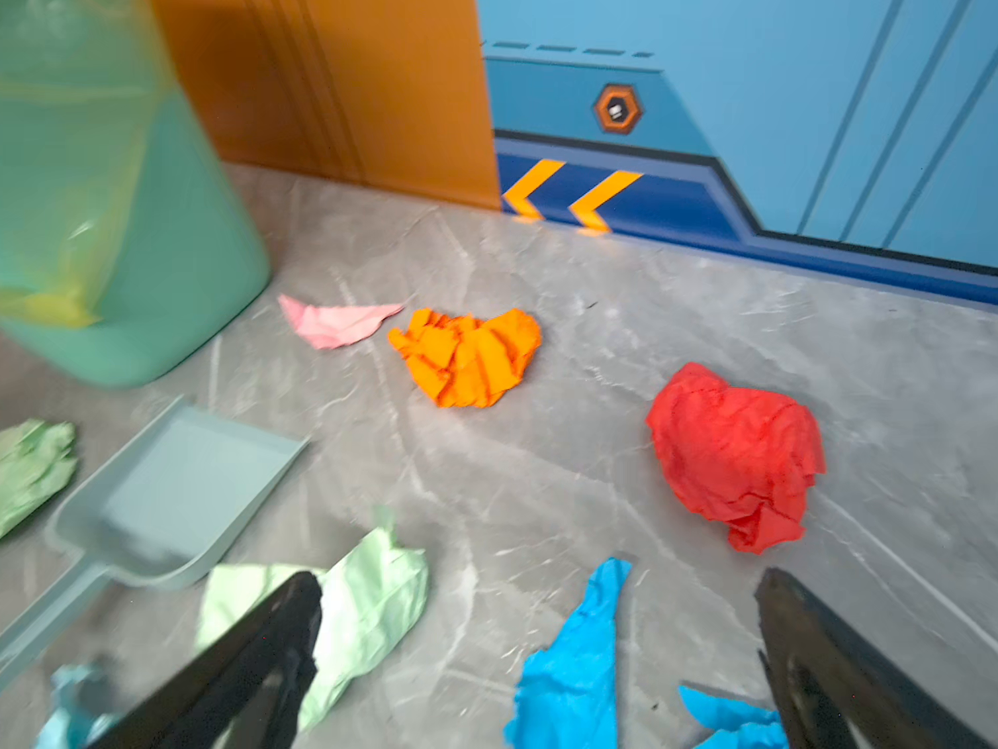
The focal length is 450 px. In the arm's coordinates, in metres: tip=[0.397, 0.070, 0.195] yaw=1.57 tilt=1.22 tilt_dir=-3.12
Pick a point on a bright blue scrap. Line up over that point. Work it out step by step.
Bright blue scrap: at (578, 663)
Spot straight below the gripper: (553, 702)
Offset right in the image ≈ 0.014 m
Offset up in the image ≈ 0.015 m
Image right, in the arm's axes = (cos(yaw), sin(yaw)) = (cos(1.57), sin(1.57)) = (0.001, 1.000)
Image up, in the arm's axes = (-sin(yaw), cos(yaw)) = (-1.000, 0.001)
Move = offset right × image right + offset up × image up = 0.014 × (0.001, 1.000) + 0.015 × (-1.000, 0.001) = (-0.015, 0.014) m
New position = tip + move = (0.397, 0.070) + (-0.015, 0.014) = (0.382, 0.084) m
Distance to move = √((-0.015)² + 0.014²) = 0.021 m
Lined up already (within 0.02 m)? 0.021 ≥ 0.02, so no
